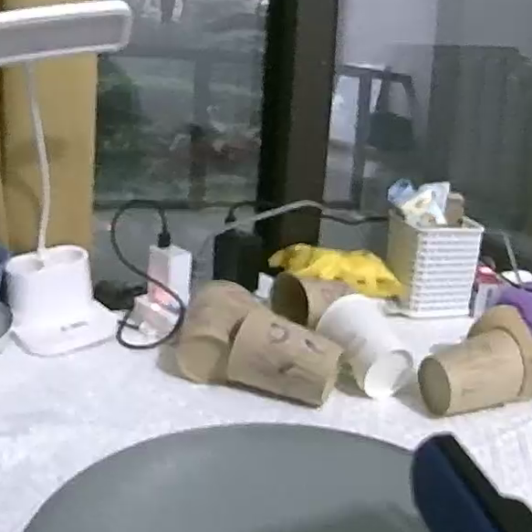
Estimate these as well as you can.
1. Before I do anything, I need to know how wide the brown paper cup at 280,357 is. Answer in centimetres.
6.3 centimetres
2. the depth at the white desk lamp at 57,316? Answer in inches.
22.2 inches
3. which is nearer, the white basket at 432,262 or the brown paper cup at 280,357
The brown paper cup
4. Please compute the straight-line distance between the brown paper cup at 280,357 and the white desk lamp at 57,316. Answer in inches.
9.4 inches
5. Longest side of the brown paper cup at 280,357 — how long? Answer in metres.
0.090 metres
